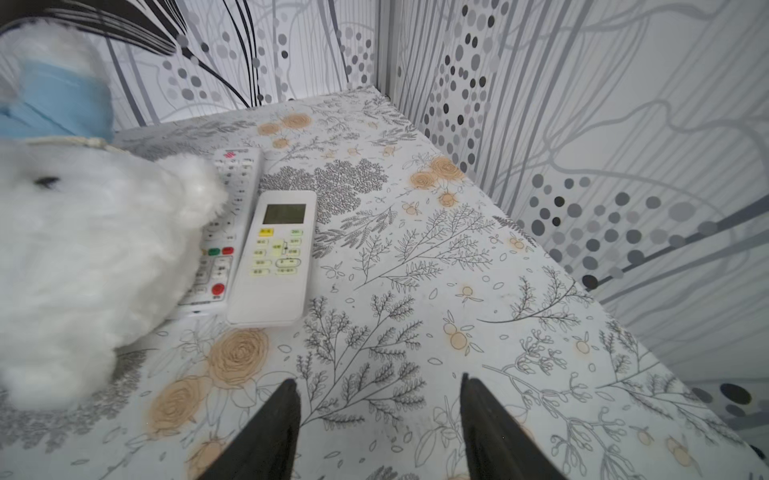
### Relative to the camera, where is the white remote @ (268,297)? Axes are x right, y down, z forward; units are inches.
(-3.2, 1.5, 7.7)

